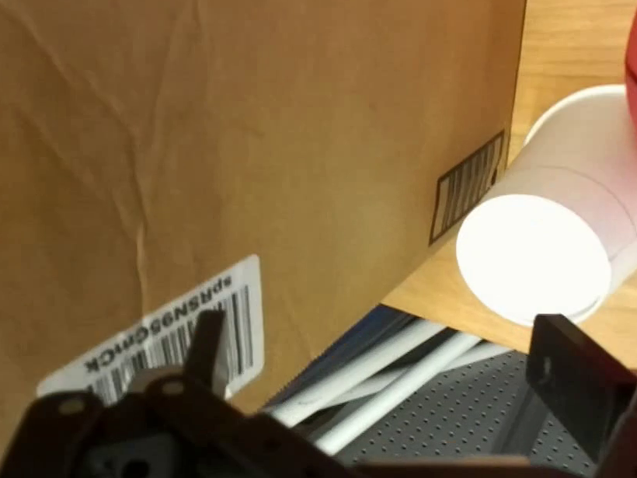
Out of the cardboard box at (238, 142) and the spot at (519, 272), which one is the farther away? The spot at (519, 272)
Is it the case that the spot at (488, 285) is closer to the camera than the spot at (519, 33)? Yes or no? Yes
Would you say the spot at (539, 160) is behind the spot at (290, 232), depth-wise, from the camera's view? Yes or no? Yes
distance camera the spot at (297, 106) 0.185 m
